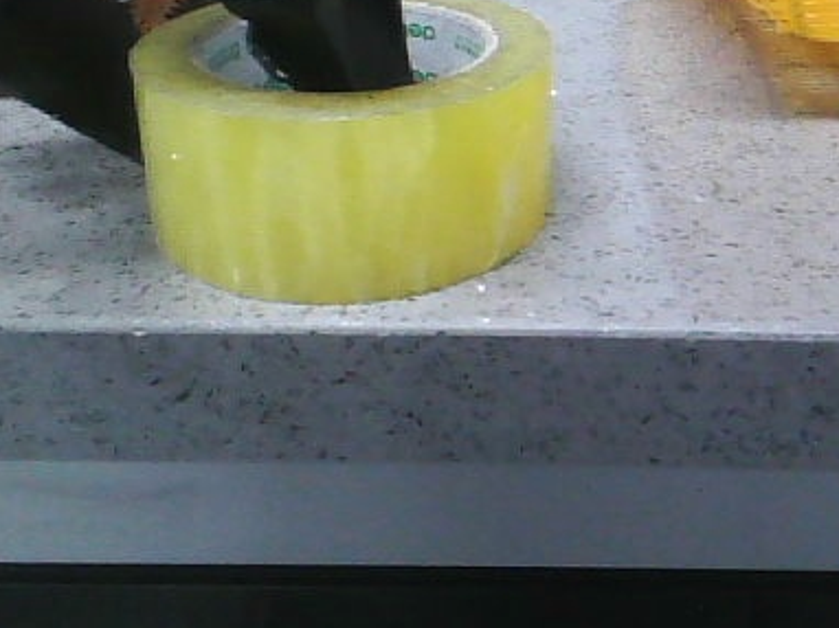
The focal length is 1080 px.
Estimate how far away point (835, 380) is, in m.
0.254
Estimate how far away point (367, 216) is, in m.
0.251
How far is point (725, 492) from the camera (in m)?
0.293
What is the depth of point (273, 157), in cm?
24.5
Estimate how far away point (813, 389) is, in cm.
25.5
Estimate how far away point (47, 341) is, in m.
0.254
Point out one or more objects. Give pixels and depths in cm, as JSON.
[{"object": "yellow tape roll", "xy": [258, 185], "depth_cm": 24.8}]
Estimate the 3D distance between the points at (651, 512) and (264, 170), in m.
0.141
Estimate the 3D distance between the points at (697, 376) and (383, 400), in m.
0.075
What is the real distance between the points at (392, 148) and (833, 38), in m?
0.185
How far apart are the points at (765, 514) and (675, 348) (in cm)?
7.6
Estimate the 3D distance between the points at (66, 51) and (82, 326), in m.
0.088
